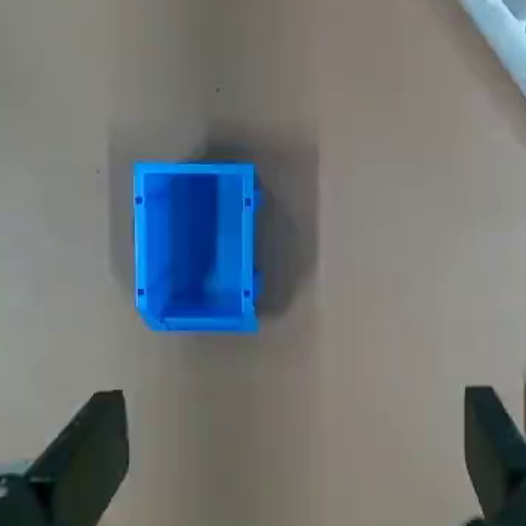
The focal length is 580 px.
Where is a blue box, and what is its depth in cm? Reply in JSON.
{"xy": [193, 209], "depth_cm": 60.8}
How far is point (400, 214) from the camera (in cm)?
61.2
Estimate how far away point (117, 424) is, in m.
0.135
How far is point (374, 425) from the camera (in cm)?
63.7
